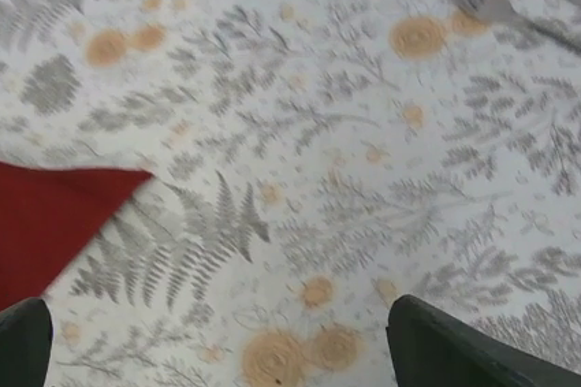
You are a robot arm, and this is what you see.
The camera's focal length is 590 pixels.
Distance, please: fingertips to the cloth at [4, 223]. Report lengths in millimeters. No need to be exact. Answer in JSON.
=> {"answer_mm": 360}
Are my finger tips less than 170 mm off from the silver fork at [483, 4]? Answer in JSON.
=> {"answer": false}
